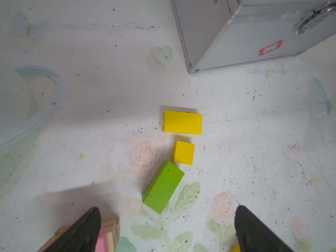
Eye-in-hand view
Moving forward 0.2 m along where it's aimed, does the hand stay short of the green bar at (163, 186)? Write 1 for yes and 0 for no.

0

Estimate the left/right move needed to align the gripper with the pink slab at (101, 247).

0.067 m left

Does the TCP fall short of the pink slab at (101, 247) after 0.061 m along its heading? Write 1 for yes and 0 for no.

0

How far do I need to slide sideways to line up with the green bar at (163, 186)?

0.005 m left

